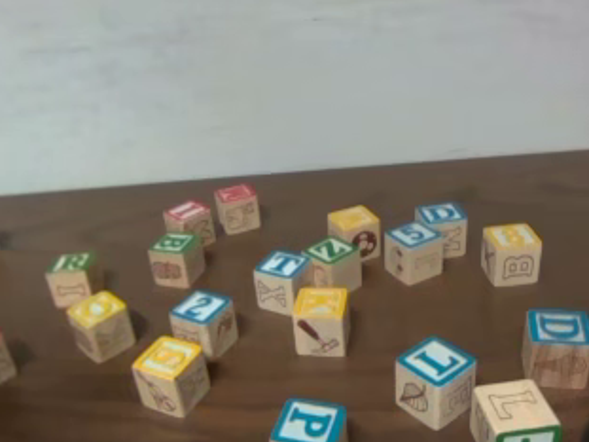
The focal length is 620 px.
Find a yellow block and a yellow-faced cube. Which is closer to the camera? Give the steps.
Yellow block: pixel (101, 304), depth ~ 39.6 cm
Yellow-faced cube: pixel (171, 367), depth ~ 33.6 cm
Compare the depths: 33.6 < 39.6
Answer: yellow-faced cube
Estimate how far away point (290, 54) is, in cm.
56.5
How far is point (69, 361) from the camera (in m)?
0.401
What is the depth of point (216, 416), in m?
0.343
